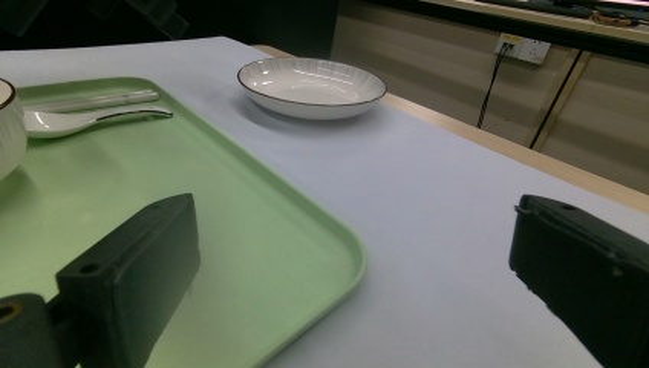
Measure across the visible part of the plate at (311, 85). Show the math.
True span ≈ 17.1 cm
Edge pixels: (240, 84), (385, 93)
Span in pixels = √((385 − 240)² + (93 − 84)²) = 145 px
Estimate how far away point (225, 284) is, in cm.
18.4
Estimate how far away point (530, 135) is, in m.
1.345
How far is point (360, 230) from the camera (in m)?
0.235
